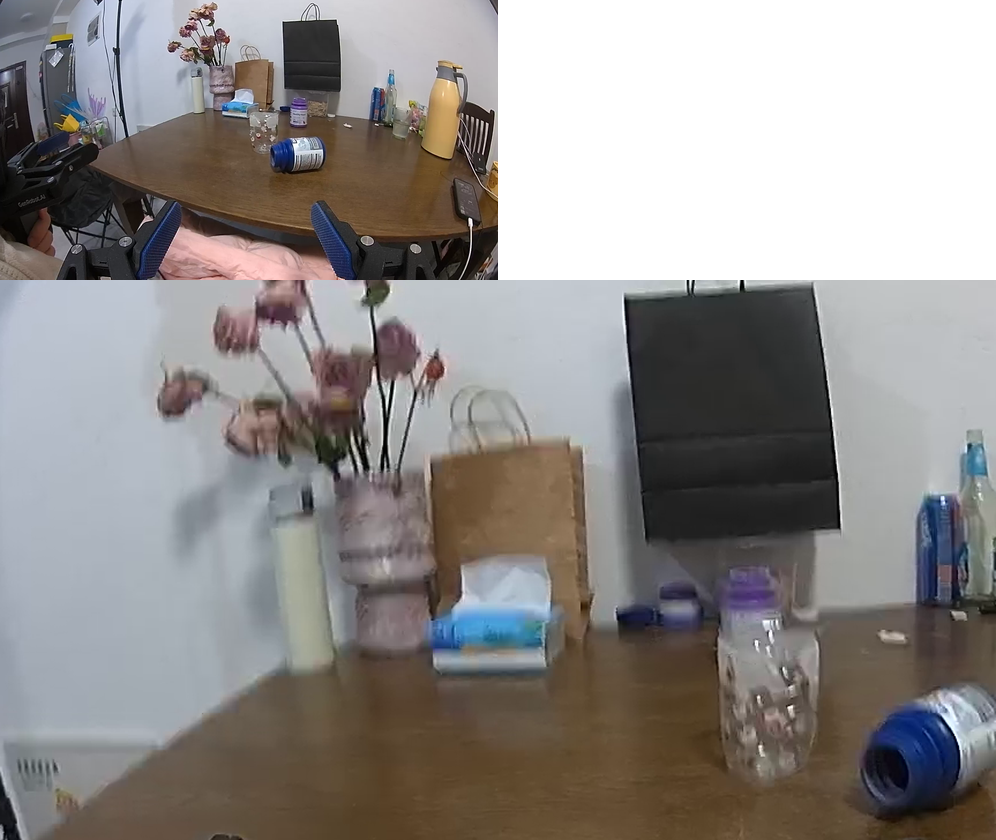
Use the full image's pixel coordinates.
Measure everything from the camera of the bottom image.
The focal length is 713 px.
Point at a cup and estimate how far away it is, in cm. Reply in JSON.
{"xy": [766, 716], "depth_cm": 44.1}
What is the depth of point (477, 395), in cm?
97.4
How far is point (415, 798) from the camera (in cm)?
47.0
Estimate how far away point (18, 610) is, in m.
1.046
